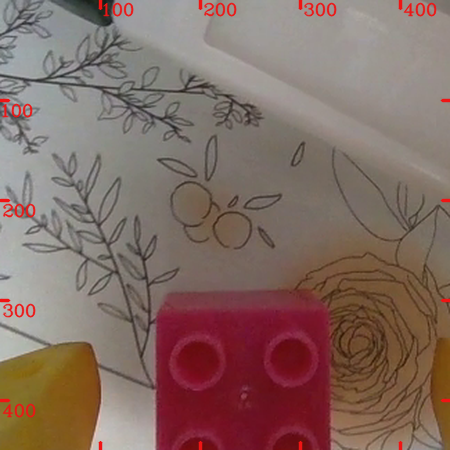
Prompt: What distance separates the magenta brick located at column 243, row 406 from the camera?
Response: about 9.4 cm

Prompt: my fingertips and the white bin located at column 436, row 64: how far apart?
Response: about 5.7 cm

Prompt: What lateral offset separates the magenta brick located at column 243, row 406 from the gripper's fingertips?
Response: left 0.4 cm

